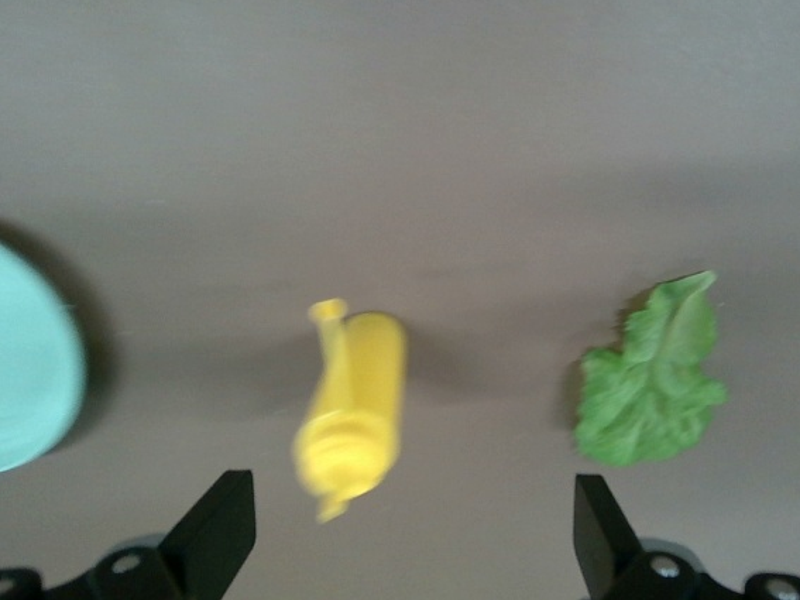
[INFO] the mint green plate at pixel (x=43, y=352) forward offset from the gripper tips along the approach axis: 22.7 cm
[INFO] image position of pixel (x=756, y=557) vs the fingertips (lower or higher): lower
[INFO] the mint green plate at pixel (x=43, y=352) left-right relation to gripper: left
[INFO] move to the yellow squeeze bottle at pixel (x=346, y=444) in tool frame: 4.0 cm to the left / 2.6 cm down / 9.5 cm forward
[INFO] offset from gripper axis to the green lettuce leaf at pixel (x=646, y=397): 16.3 cm to the right / 5.6 cm down
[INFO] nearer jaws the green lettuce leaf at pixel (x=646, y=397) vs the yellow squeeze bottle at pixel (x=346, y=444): the yellow squeeze bottle
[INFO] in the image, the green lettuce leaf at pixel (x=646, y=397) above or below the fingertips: above
